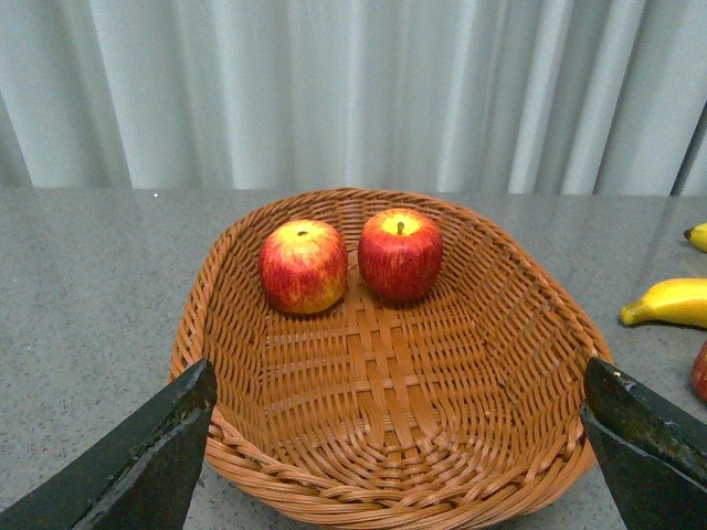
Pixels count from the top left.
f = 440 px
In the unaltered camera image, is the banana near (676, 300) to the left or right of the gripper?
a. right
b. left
a. right
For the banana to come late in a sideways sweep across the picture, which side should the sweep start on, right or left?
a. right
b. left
b. left
